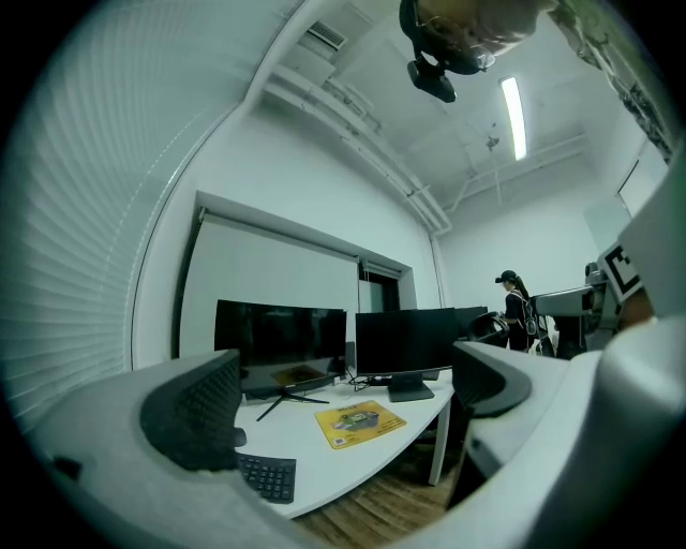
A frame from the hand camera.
Give me the range from the camera to the spot at pixel [396, 242].
Options: 1.9 metres | 3.0 metres | 4.9 metres | 7.9 metres
Answer: 1.9 metres
How far is the spot at pixel [371, 256] away from the spot at pixel [443, 292]?
Options: 0.9 metres | 3.7 metres | 1.8 metres
Answer: 1.8 metres
The spot at pixel [409, 276] — depth?
Options: 4.2 metres | 2.0 metres
Answer: 2.0 metres
Please tell me the depth of the spot at pixel [443, 292] as seen from the camera.
Options: 0.8 metres | 2.5 metres | 1.4 metres | 4.5 metres
Answer: 2.5 metres
checking depth order, the spot at pixel [441, 381] or the spot at pixel [371, 256] nearer the camera?
Options: the spot at pixel [441, 381] | the spot at pixel [371, 256]
Answer: the spot at pixel [441, 381]
Compare the depth of the spot at pixel [392, 124] and the spot at pixel [470, 211]; which is closer to the camera?
Options: the spot at pixel [470, 211] | the spot at pixel [392, 124]
Answer: the spot at pixel [392, 124]
How far from the spot at pixel [441, 381] is the spot at pixel [396, 242]?
Options: 2.4 metres | 1.5 metres | 0.9 metres | 0.5 metres
Answer: 1.5 metres
